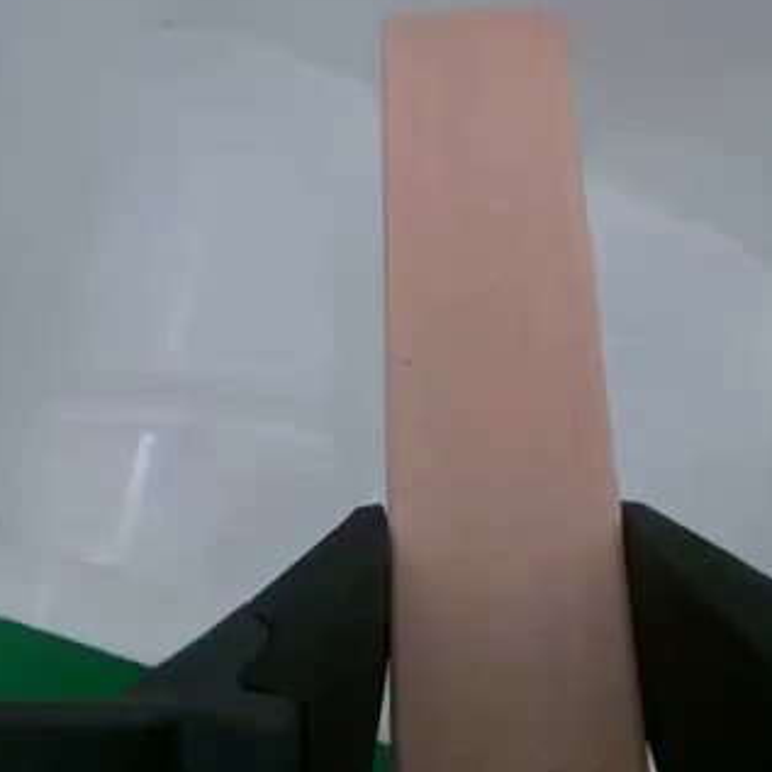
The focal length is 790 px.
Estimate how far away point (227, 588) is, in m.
0.165
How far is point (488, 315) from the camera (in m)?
0.108
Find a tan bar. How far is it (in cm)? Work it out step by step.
Pixel: (507, 400)
Endpoints: (385, 430), (607, 423)
Size in the image = √((607 - 385)² + (430 - 423)²) = 222 px
Actual size ≈ 2.9 cm
Depth = focal length × actual size / size in the image = 790 × 2.9 / 222 = 10.3 cm
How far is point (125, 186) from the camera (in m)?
0.176
